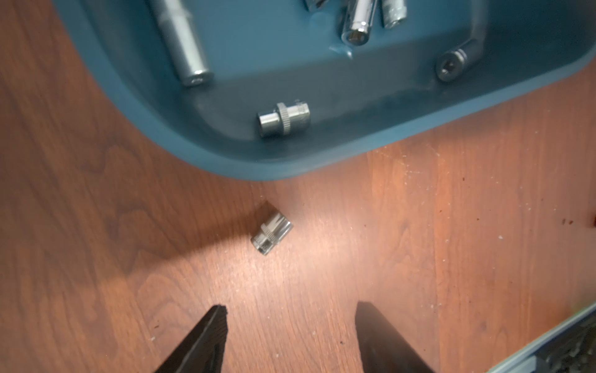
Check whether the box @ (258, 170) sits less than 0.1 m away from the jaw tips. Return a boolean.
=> true
